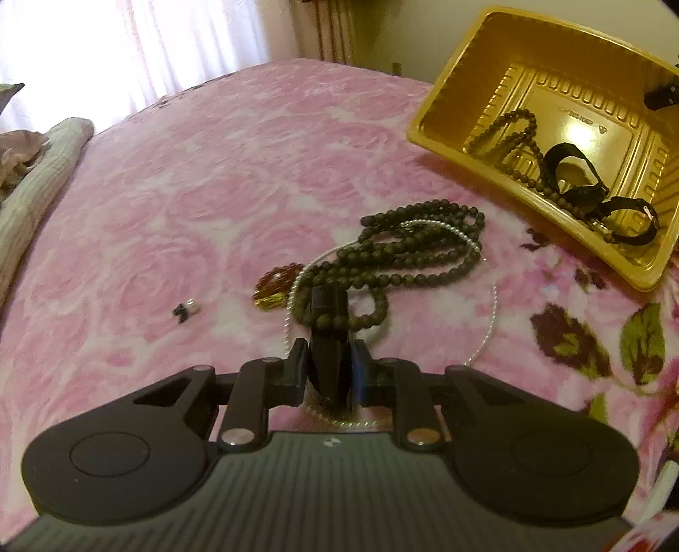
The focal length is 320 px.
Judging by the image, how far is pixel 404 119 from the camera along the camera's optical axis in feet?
1.298

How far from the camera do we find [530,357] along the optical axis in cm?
14.3

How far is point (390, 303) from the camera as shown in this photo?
0.186 m

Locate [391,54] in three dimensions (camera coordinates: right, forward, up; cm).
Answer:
(36.5, 160.6, 132.8)

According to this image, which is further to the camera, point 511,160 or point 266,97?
point 266,97

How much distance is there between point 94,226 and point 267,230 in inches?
10.76

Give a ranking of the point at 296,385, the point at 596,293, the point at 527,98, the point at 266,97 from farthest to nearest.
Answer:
the point at 266,97, the point at 527,98, the point at 596,293, the point at 296,385

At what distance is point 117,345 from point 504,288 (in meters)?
0.268

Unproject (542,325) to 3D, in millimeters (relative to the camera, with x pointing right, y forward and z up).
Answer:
(124, 155, -33)

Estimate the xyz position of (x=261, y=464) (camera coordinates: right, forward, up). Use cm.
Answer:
(-1.4, 5.2, -3.8)

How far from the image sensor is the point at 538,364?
0.139 m

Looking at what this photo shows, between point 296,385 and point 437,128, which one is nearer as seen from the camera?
point 296,385

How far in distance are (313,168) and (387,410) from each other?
0.263m

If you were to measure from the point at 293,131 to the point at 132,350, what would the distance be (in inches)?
14.50

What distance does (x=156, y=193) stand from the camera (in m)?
0.361

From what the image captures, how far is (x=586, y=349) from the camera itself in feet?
0.444

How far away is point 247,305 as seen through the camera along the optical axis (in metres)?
0.201

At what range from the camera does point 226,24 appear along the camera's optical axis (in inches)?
48.98

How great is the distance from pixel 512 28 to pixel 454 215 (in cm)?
23.7

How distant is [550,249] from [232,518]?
0.245 m

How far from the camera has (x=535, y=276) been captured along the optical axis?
181mm

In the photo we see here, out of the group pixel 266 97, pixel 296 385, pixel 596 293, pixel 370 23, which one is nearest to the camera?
pixel 296 385

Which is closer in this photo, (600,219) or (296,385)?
(296,385)
